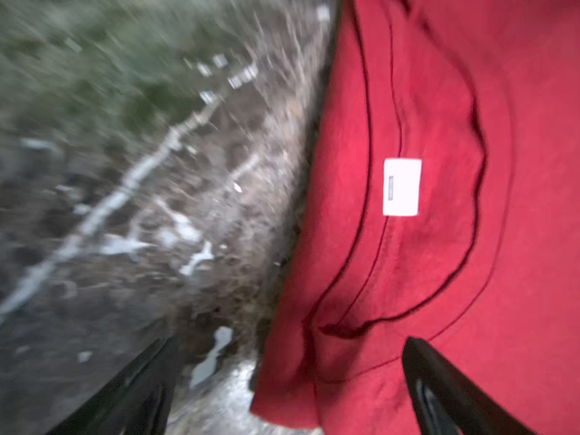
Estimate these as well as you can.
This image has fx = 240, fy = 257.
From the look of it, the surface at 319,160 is 11.6 centimetres from the camera.
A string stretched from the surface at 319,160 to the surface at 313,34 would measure 7.2 centimetres.
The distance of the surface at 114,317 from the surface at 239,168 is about 8.7 centimetres.
